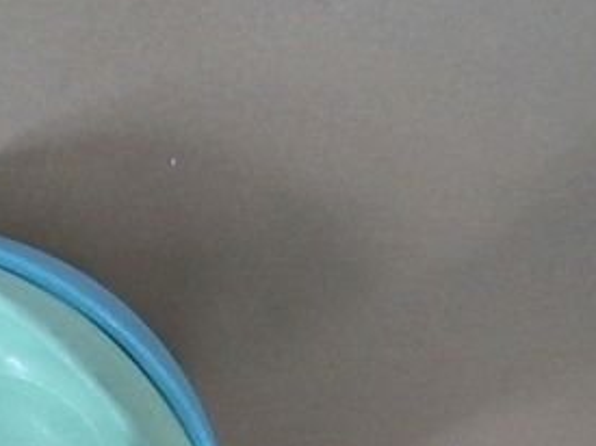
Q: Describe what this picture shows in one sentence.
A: Part of a round, shiny mint-green dish-like object with a blue edge sits in the lower left corner of a plain grey-brown surface with soft shadows.
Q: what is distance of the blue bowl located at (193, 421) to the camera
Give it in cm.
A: 16.2 centimetres
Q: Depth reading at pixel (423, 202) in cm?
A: 20.7 centimetres
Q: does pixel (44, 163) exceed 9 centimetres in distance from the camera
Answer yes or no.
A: Yes
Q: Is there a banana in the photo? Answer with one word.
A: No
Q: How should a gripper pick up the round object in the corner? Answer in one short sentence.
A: Grip it gently by its rim and keep it level.
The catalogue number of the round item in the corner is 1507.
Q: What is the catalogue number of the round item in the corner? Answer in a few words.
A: Catalogue number 1507
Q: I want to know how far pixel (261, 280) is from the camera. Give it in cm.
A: 20.9 centimetres
